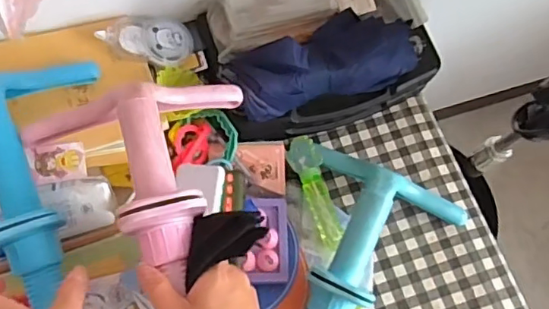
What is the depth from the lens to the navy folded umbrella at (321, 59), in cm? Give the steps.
Edge pixels: (238, 109), (416, 37)
Real size across the view: about 20.9 cm
Apparent size = sqrt((416 - 238)^2 + (109 - 37)^2) = 192 px
Focal length: about 550 px
Depth = focal length * real size / apparent size = 550 * 20.9 / 192 = 59.9 cm
